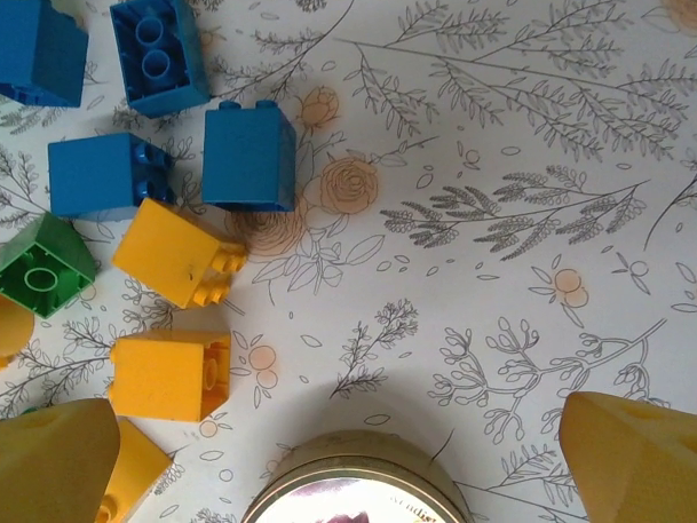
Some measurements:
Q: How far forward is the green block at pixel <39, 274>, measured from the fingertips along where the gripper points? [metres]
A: Only counting the approach direction, the green block at pixel <39, 274> is forward of the fingertip plane by 0.112 metres.
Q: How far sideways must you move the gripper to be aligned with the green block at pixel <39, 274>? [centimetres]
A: Measured left/right from the fingertips, the green block at pixel <39, 274> sits 13.7 centimetres left.
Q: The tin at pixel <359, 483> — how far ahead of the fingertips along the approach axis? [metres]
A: The gripper's remaining advance to be level with the tin at pixel <359, 483> is 0.038 metres.
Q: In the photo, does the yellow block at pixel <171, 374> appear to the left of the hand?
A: yes
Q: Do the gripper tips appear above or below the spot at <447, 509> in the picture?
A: The gripper tips appear above the spot at <447, 509> in the picture.
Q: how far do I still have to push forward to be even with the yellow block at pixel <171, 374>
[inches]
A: The approach depth from the fingertips to the yellow block at pixel <171, 374> is about 2.8 inches.
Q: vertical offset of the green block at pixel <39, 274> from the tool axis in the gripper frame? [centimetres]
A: The TCP, moving up or down in gripper coordinates to center on the green block at pixel <39, 274>, needs to go 2.6 centimetres down.
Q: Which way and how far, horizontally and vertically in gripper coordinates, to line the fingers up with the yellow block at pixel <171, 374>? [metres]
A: In the gripper's own frame, pointing the fingers straight at the yellow block at pixel <171, 374> calls for a shift of 0.066 metres left and 0.050 metres down.
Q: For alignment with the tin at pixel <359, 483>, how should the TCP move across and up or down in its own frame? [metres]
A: To center the tin at pixel <359, 483> on the tool axis, the gripper moves 0.008 metres right and 0.071 metres down.
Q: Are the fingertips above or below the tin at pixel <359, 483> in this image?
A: In the image, the fingertips are above the tin at pixel <359, 483>.
